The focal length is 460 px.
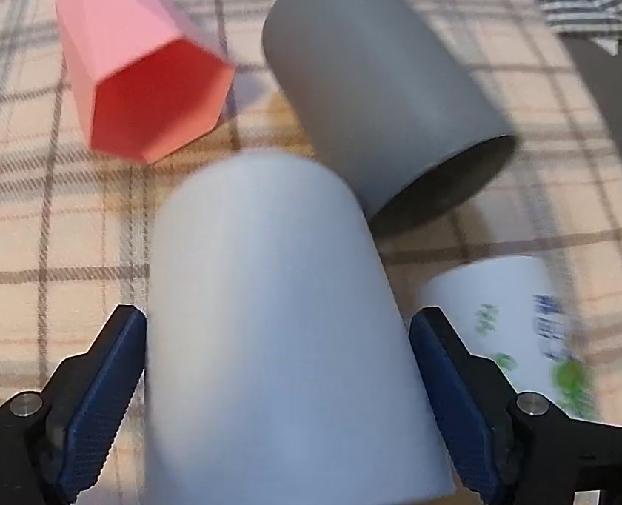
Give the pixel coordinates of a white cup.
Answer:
[280, 356]

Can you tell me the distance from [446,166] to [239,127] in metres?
0.098

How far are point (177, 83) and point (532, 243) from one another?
174 millimetres

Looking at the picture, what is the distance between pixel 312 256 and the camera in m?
0.107

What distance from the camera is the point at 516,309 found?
130 millimetres

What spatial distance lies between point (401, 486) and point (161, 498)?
4.8 centimetres

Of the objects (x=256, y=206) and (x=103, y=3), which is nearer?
(x=256, y=206)

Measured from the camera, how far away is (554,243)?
0.655 ft

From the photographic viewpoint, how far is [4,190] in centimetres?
18.9

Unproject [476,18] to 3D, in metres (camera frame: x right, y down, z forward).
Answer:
(0.106, -0.141, 0.243)

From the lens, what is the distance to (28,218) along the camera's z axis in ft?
0.610

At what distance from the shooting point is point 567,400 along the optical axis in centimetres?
11.5

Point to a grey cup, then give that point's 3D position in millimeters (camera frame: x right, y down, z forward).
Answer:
[376,88], at (22, -54, 143)

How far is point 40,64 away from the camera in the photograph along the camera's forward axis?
214 millimetres

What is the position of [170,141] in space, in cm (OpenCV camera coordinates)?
(-6.4, -5.0, 19.5)

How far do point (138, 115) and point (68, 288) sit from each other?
8.1 centimetres

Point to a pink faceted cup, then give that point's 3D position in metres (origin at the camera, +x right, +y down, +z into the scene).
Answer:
(138, 73), at (-0.064, -0.065, 0.151)

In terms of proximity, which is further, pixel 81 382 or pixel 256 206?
pixel 256 206

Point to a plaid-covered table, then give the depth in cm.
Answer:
(14, 222), 18.5 cm

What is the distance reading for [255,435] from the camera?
80mm

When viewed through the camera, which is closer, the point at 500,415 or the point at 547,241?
the point at 500,415
